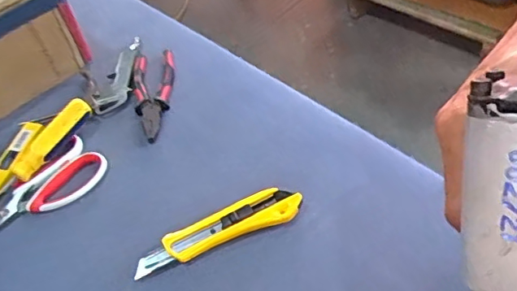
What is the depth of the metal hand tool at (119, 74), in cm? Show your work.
Edges: (141, 40), (93, 110)
True span across the view: about 11.0 cm
Apparent span = sqrt((141 - 93)^2 + (110 - 40)^2) = 85 px
Focal length: about 530 px
Distance from the camera = focal length * true span / apparent span = 530 * 11.0 / 85 = 68.6 cm
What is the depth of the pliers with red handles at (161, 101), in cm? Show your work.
Edges: (146, 57), (146, 137)
True span across the view: about 9.9 cm
Apparent span = 137 - 57 = 80 px
Distance from the camera = focal length * true span / apparent span = 530 * 9.9 / 80 = 65.6 cm
